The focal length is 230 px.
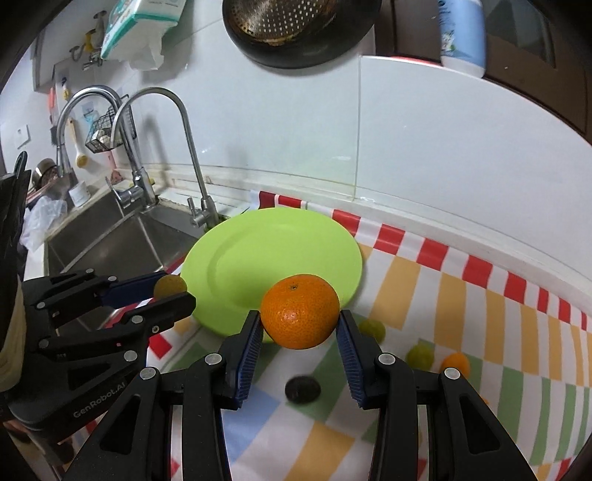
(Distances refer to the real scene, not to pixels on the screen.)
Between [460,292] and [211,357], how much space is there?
27.8 centimetres

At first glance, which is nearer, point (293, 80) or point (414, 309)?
point (414, 309)

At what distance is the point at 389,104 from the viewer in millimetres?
210

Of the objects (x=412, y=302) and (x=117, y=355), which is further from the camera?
(x=412, y=302)

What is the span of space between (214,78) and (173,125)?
0.188 meters

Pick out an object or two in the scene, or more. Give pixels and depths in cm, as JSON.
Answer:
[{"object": "dark plum", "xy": [302, 389], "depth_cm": 15.1}, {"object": "plate", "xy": [270, 259], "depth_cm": 28.2}, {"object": "checked cloth", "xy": [463, 296], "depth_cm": 22.3}]

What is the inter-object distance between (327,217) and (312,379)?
0.721ft

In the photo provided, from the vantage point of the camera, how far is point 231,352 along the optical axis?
80mm

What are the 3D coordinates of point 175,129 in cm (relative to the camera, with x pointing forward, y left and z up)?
(41.0, 28.4, 28.6)

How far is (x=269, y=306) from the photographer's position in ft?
0.354

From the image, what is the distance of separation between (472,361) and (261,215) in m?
0.335

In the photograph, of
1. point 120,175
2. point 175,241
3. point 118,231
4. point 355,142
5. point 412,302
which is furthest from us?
point 120,175

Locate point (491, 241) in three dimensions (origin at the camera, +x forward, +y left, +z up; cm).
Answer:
(22.9, -26.1, 1.8)

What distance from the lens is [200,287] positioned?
242 mm

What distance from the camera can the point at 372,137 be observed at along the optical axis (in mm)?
248

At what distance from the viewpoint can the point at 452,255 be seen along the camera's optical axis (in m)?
0.257

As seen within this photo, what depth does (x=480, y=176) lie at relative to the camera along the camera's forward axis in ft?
0.653

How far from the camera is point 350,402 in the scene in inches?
6.16
